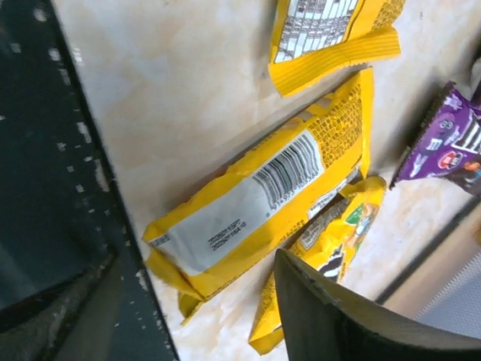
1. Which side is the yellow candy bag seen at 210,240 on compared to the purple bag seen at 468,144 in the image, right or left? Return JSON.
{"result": "left"}
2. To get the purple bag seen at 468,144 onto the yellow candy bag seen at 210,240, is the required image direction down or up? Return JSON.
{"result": "down"}
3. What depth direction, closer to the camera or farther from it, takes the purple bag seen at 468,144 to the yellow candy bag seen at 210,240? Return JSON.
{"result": "closer"}
